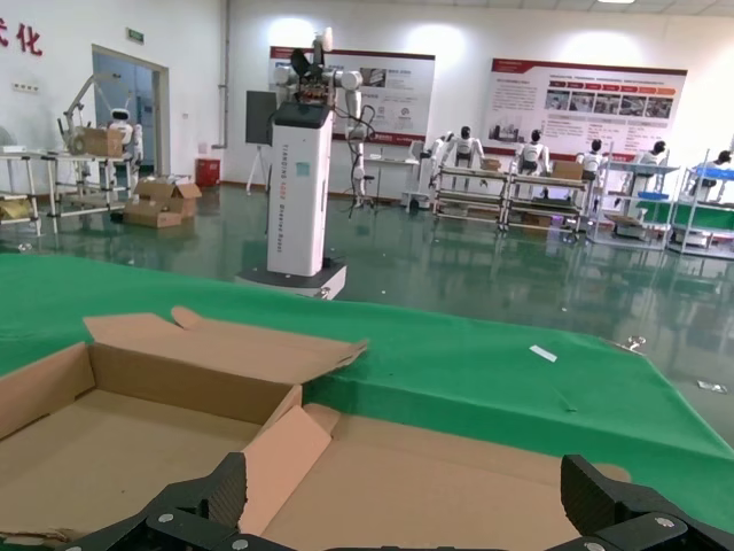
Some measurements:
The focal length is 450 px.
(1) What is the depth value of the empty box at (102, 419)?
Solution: ~44.6 cm.
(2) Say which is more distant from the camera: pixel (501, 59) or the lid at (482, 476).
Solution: Pixel (501, 59).
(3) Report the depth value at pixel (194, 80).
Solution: ~634.9 cm.
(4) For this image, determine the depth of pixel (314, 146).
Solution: ~244.9 cm.
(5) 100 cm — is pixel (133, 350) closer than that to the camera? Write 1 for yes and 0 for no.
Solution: 1
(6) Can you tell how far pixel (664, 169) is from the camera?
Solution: ~547.6 cm.
